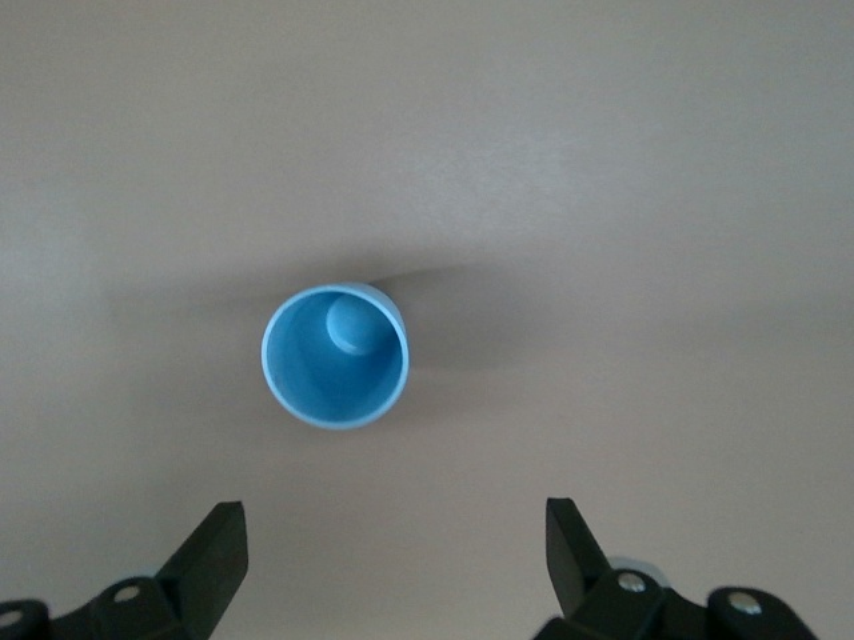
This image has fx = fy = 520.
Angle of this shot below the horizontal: 80°
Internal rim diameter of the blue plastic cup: 7.2 cm
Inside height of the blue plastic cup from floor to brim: 10.7 cm
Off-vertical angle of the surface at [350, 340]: 88°
